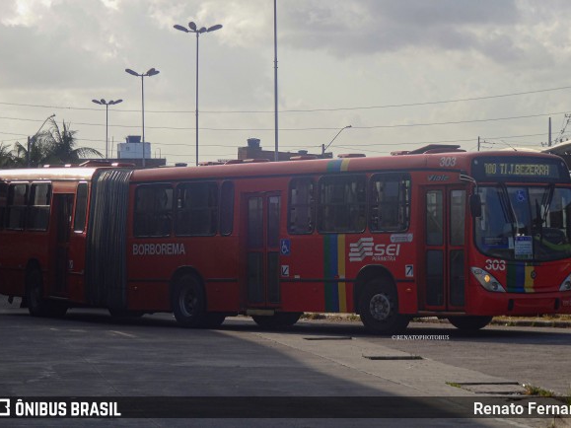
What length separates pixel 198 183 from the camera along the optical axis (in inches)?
1019

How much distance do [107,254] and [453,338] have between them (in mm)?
9075

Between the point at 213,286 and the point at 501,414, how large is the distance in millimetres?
13464

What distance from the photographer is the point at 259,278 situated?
24.5 m

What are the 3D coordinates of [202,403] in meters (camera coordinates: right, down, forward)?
(-0.80, 1.84, 12.70)

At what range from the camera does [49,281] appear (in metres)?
29.4

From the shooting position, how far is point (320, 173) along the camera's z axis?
2361 centimetres

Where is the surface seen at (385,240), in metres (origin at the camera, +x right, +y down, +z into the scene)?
(1.69, 0.44, 22.31)

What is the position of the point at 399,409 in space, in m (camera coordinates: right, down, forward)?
(1.09, 1.87, 12.52)

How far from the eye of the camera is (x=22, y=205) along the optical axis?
30.9 metres

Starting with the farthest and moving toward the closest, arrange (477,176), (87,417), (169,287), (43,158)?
(43,158) → (169,287) → (477,176) → (87,417)

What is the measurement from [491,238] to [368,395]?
8.28 meters

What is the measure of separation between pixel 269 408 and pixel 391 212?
33.8ft

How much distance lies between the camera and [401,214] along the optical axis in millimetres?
22201

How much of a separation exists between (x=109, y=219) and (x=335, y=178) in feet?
21.5

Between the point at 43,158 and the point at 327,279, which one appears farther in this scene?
the point at 43,158

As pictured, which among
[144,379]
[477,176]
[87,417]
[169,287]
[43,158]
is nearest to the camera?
[87,417]

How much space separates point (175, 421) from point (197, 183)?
14.8 metres

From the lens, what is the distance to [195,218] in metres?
25.9

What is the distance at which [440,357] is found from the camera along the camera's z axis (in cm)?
1815

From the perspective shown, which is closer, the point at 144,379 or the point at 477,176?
the point at 144,379

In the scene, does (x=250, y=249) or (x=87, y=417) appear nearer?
(x=87, y=417)

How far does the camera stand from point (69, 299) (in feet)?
94.5
